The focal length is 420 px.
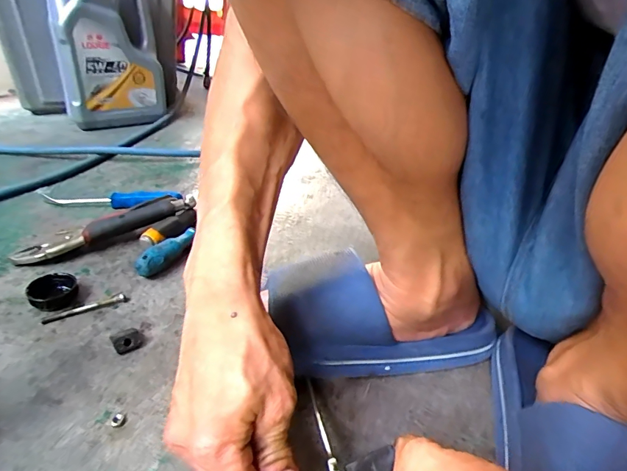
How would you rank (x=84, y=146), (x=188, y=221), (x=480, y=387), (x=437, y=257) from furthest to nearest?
(x=84, y=146)
(x=188, y=221)
(x=480, y=387)
(x=437, y=257)

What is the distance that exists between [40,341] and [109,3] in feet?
2.518

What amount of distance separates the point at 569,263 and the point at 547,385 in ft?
0.299

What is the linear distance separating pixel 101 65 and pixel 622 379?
3.212ft

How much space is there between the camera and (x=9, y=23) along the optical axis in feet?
2.502

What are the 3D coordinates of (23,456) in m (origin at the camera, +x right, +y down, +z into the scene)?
(-0.205, 0.157, 0.295)

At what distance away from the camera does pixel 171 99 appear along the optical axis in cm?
104.8

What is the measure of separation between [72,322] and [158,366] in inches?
4.31

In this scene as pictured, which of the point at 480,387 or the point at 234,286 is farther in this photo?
the point at 480,387

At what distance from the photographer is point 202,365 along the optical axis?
23.4 cm

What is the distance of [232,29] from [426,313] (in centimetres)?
26.3

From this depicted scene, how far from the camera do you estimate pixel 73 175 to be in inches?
27.63

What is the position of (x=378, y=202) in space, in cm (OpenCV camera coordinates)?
(4.5, -2.3, 28.9)

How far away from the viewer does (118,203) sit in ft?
2.013

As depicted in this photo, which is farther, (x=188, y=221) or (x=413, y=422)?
(x=188, y=221)

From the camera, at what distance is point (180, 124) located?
1001 mm

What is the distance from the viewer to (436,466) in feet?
0.650

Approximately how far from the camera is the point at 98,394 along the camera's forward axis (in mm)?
342

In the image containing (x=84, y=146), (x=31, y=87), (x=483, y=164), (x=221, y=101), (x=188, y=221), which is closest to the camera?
(x=483, y=164)

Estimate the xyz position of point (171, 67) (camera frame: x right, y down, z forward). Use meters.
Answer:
(-0.352, -0.418, 1.034)

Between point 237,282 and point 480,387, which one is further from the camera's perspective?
point 480,387

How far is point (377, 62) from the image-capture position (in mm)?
177

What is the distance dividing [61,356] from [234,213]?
24.0cm
